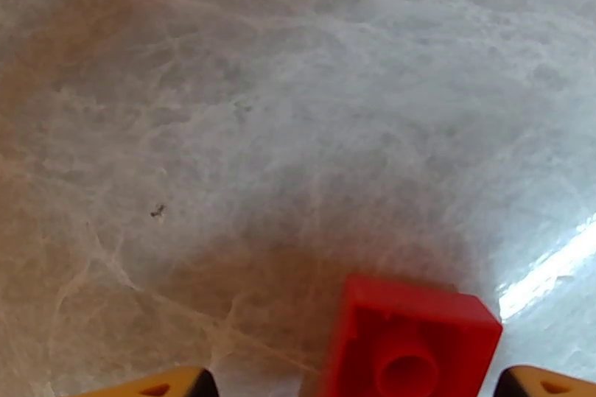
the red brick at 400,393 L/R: Right.
